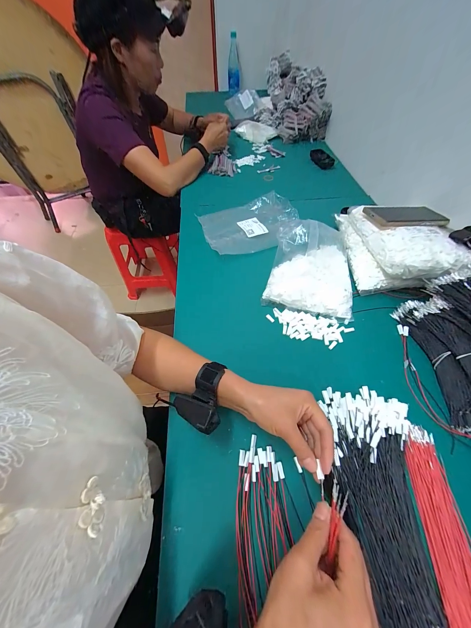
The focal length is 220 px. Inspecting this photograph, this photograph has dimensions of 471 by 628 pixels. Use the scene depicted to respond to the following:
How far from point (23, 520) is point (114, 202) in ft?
3.368

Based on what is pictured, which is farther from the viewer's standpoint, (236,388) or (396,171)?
(396,171)

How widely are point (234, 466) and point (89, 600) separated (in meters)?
0.181

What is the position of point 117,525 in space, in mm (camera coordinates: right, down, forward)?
(-111, 199, 209)

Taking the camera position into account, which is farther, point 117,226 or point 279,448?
point 117,226

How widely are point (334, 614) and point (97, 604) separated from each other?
0.193m

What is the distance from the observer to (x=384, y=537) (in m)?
0.267

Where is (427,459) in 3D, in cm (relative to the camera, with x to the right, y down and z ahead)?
(27.1, 20.5, 31.3)

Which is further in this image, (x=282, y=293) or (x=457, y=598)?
(x=282, y=293)

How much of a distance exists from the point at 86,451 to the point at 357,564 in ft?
0.855

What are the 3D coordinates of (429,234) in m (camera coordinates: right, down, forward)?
(0.389, -0.159, 0.444)

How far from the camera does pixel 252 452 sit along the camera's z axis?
12.68 inches

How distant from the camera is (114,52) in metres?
0.565

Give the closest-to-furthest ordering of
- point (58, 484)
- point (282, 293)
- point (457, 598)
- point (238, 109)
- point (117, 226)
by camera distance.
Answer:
point (58, 484) < point (457, 598) < point (282, 293) < point (117, 226) < point (238, 109)

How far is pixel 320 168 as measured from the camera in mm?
859

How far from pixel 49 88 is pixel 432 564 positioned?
2210 millimetres

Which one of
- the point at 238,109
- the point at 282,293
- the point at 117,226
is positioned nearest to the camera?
the point at 282,293

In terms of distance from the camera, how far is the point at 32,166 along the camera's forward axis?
1.455m

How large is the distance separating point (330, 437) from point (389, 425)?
0.125 meters

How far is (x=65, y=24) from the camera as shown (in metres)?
1.006

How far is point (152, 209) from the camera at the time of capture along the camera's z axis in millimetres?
892

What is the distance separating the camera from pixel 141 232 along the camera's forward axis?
3.348 feet

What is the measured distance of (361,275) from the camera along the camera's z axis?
48.9 cm
